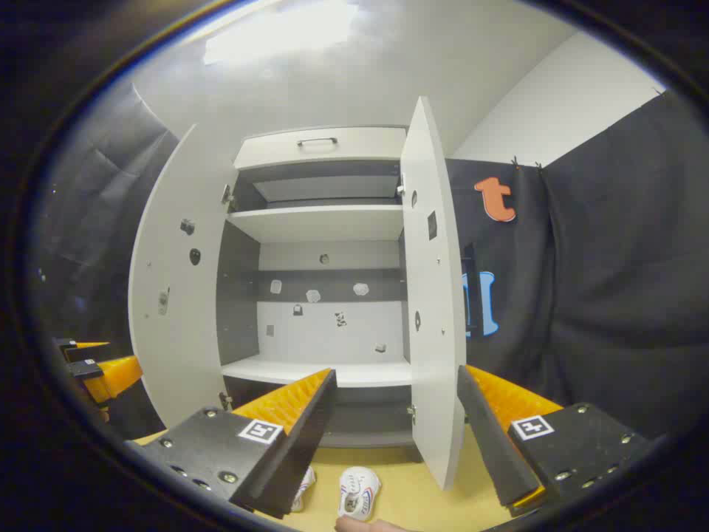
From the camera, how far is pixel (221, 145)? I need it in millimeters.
488 mm
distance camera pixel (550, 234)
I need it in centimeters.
89.5 cm
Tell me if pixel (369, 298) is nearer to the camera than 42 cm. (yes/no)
no
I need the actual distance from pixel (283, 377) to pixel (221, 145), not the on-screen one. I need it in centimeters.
67.9 cm
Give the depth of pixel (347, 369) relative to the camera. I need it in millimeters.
580 mm
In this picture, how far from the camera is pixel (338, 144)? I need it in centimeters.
61.7 cm
